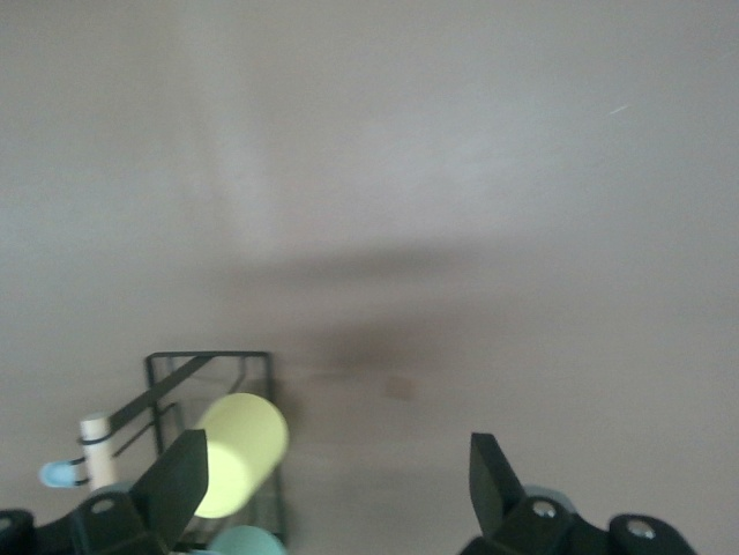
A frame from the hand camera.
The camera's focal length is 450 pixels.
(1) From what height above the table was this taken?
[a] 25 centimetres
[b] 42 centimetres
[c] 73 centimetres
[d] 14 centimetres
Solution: b
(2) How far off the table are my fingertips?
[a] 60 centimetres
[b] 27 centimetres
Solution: b
